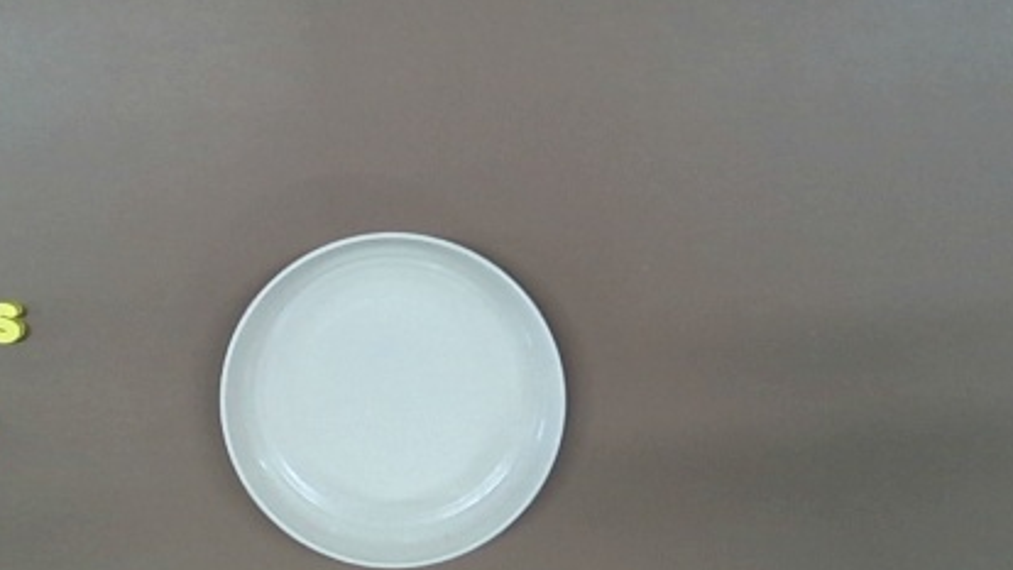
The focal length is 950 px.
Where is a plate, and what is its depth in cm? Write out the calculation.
Pixel: (395, 387)
Opposite edges: (221, 399), (564, 399)
Size in the image = 564 - 221 = 343 px
Real size ≈ 19.9 cm
Distance from the camera = focal length · real size / size in the image = 950 · 19.9 / 343 = 55.1 cm
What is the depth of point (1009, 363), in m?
0.56
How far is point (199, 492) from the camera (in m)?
0.58
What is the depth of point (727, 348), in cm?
56.0
